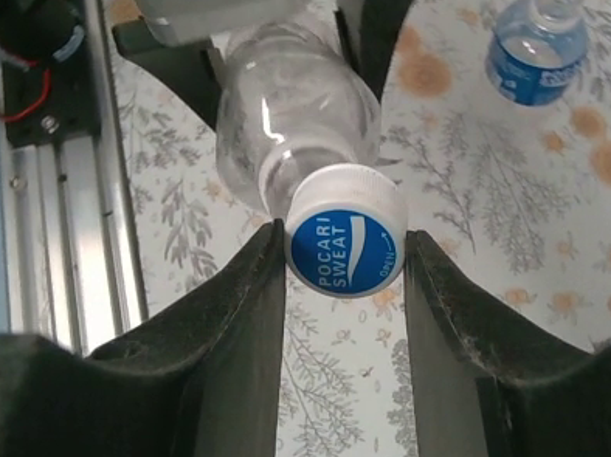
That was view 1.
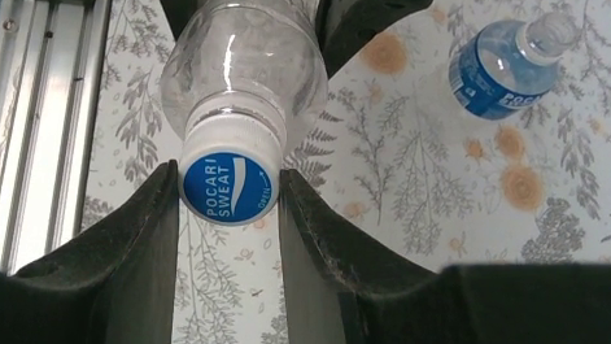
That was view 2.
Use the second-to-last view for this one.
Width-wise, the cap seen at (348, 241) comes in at 0.027 meters.
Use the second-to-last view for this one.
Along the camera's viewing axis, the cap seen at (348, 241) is 0.138 meters out.
